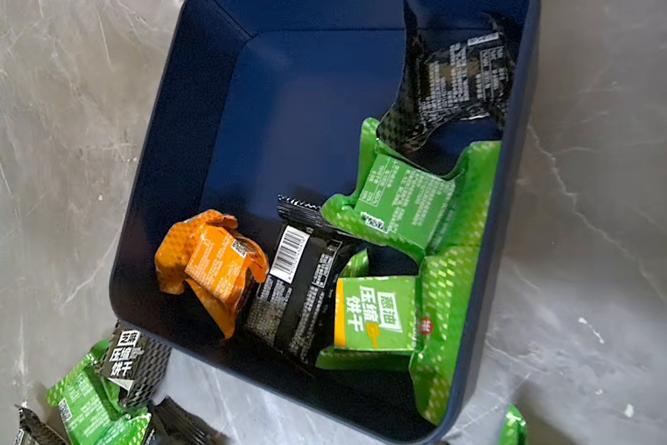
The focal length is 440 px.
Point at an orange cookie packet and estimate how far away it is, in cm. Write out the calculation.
Pixel: (210, 258)
Opposite edges: (168, 232), (248, 290)
Span in the image = sqrt((248 - 168)^2 + (290 - 232)^2) = 99 px
Actual span: about 6.0 cm
Distance from the camera = focal length * actual span / span in the image = 440 * 6.0 / 99 = 26.7 cm
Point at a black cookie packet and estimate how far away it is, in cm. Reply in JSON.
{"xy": [291, 305], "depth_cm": 23.3}
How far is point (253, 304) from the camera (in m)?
0.246
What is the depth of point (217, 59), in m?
0.283
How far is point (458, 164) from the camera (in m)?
0.206
